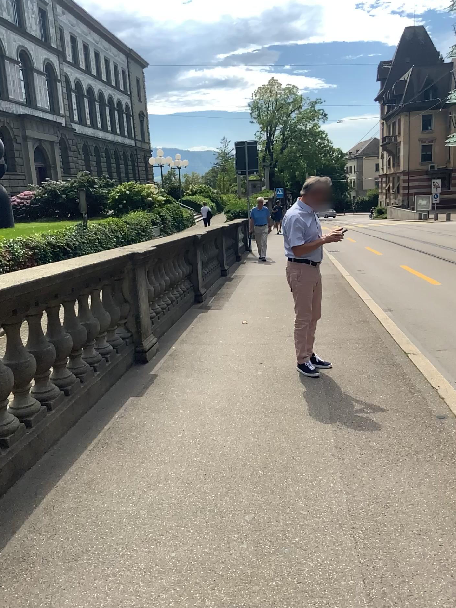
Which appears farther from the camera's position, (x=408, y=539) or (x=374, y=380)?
(x=374, y=380)

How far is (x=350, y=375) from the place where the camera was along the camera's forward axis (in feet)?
14.2

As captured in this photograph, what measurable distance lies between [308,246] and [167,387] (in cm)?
162

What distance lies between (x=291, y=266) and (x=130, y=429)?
74.9 inches

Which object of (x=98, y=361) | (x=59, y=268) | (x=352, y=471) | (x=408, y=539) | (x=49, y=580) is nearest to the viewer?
(x=49, y=580)

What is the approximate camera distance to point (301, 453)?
9.97 ft

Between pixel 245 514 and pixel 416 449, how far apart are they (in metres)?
1.20

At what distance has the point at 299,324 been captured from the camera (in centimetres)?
449

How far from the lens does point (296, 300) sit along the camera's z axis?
14.5 feet

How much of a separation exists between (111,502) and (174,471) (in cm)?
42

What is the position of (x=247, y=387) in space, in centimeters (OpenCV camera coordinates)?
(15, 66, 407)

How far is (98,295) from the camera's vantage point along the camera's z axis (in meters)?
4.17

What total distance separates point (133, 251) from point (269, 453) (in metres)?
2.36

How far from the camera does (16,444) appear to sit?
2.77 m

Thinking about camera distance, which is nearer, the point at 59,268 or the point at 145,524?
the point at 145,524

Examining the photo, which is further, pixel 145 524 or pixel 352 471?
pixel 352 471

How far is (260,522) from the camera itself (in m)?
2.40

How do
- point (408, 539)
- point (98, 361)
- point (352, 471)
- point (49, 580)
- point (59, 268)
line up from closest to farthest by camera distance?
point (49, 580)
point (408, 539)
point (352, 471)
point (59, 268)
point (98, 361)

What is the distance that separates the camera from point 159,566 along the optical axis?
2110mm

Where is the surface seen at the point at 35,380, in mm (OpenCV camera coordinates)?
(-1159, 462, 3135)

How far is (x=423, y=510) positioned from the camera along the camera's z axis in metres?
2.46

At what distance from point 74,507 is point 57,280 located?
4.57ft

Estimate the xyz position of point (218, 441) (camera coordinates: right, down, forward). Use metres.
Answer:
(-0.06, 0.84, 3.20)
